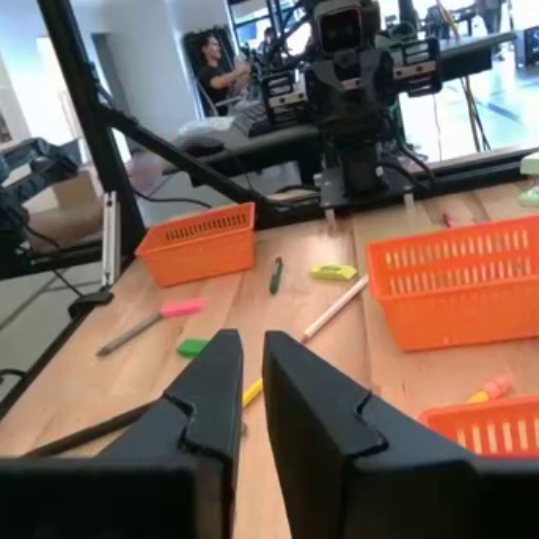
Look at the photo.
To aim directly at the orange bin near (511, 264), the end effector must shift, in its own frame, down.
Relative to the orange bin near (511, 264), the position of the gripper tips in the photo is lower.
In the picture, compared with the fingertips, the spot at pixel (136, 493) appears lower.
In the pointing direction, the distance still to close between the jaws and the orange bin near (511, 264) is 12.4 inches.
